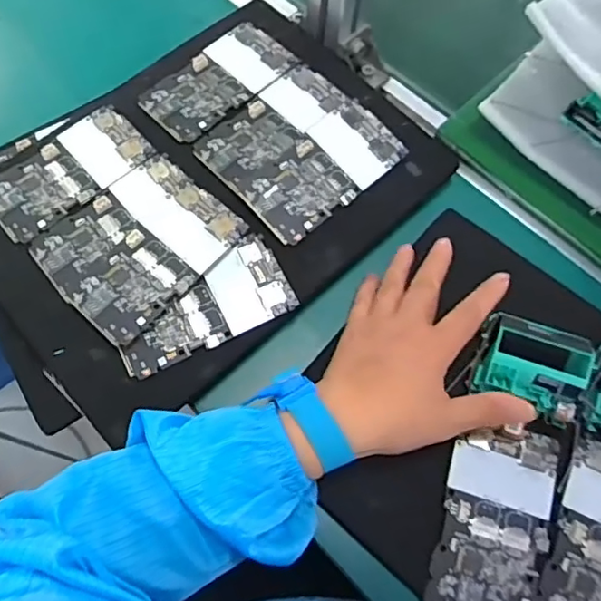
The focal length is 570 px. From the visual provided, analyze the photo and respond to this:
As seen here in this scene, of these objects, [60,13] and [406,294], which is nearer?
[406,294]

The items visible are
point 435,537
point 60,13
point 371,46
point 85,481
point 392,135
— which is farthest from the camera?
point 60,13

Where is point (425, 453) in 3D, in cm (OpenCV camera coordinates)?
(8.5, 10.6, 41.0)

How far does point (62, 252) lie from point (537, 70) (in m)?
0.426

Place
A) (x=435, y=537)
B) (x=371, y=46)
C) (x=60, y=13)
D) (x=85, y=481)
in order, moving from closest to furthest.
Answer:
(x=85, y=481)
(x=435, y=537)
(x=371, y=46)
(x=60, y=13)

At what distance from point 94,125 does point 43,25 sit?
219mm

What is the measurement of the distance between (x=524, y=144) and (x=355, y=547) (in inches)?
13.32

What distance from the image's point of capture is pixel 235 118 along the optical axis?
0.471 meters

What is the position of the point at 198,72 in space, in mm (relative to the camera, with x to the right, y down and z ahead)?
(-89, -198, 489)

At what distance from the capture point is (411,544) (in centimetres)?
38.9

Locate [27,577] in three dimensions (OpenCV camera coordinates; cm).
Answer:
(-14.0, 14.3, 28.5)

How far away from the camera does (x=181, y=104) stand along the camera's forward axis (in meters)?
0.474

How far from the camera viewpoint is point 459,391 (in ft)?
1.418

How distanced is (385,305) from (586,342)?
0.439ft

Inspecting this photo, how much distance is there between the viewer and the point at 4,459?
841 millimetres

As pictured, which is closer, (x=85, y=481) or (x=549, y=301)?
(x=85, y=481)

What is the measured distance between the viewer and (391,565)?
39.0 cm

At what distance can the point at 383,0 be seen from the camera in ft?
2.249

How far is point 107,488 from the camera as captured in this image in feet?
1.129

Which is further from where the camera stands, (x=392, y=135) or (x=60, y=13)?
(x=60, y=13)

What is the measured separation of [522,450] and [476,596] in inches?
3.94

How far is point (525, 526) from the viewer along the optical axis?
399mm

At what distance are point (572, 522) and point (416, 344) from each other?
156 millimetres
